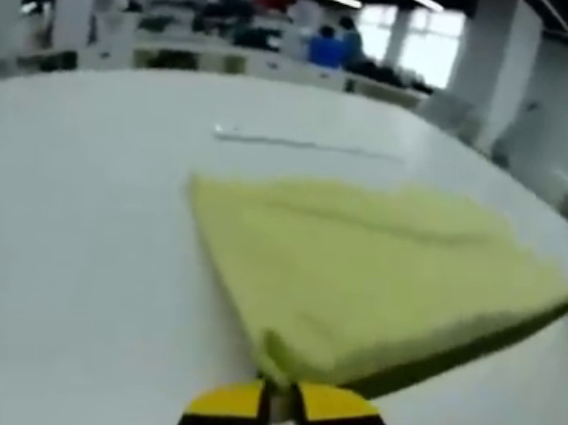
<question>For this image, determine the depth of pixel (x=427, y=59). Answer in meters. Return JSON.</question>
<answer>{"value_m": 4.68}</answer>
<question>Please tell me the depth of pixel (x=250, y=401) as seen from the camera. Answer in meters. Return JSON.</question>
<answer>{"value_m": 0.09}</answer>
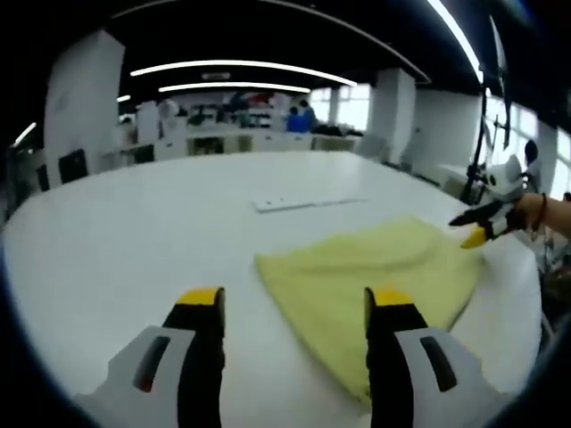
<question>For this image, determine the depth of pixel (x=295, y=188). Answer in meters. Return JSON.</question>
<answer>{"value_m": 0.48}</answer>
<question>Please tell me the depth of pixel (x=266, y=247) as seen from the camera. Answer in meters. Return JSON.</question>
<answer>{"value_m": 0.26}</answer>
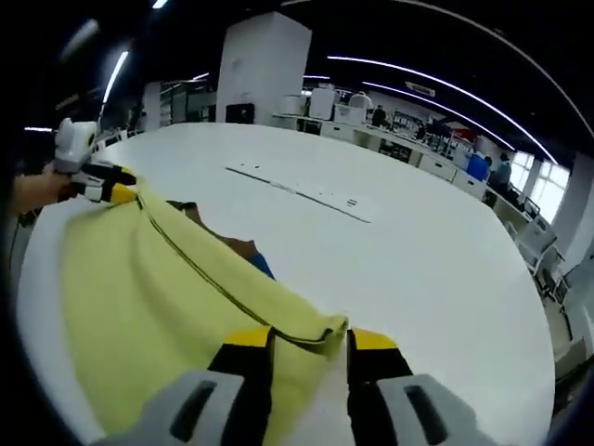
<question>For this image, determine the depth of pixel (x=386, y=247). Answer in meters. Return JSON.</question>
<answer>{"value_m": 0.22}</answer>
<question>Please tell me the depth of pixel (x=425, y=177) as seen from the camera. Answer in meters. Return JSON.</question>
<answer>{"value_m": 0.57}</answer>
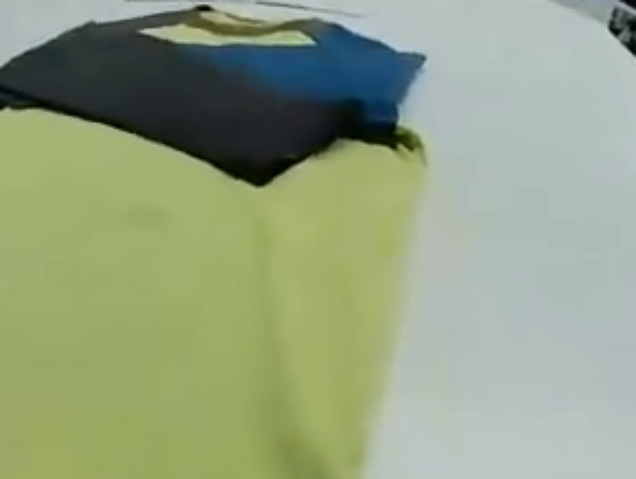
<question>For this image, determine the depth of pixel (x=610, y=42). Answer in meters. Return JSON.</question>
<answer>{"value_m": 0.67}</answer>
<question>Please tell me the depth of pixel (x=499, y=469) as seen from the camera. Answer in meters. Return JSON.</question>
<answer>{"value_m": 0.13}</answer>
